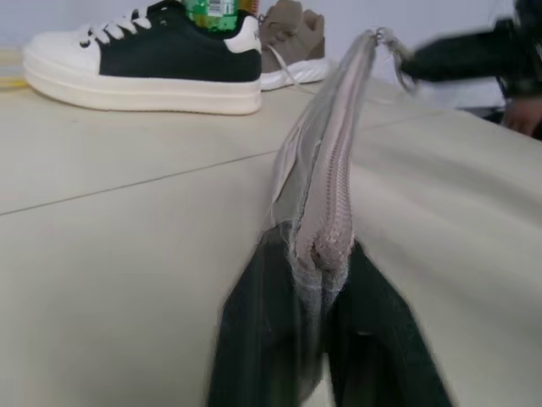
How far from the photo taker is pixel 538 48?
0.208m

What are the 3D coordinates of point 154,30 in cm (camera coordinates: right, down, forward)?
(-11.9, -18.1, 34.2)

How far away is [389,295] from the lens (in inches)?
2.48

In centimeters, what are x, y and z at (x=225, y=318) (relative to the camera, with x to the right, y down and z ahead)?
(-0.8, 2.0, 6.1)

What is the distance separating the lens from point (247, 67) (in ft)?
1.261

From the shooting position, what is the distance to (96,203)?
0.230 meters

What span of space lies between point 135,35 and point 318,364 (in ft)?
1.219

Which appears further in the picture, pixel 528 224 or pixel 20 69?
pixel 20 69

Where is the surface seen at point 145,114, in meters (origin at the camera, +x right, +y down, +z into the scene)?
(-0.135, -0.100, 0.362)

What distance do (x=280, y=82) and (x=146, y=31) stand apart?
0.224m

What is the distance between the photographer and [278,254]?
0.071m

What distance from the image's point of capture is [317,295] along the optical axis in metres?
0.063

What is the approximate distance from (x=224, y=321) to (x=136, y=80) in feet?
1.144

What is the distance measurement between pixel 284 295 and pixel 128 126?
320 millimetres

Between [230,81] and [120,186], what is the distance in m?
0.193

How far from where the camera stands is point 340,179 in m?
0.078

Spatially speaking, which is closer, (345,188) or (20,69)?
(345,188)

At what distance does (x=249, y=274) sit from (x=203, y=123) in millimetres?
326

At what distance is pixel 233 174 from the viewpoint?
0.964 ft

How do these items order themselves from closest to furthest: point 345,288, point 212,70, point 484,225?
point 345,288, point 484,225, point 212,70

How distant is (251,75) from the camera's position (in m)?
0.392

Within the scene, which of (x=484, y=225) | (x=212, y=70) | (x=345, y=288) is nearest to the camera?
(x=345, y=288)

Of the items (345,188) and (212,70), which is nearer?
(345,188)
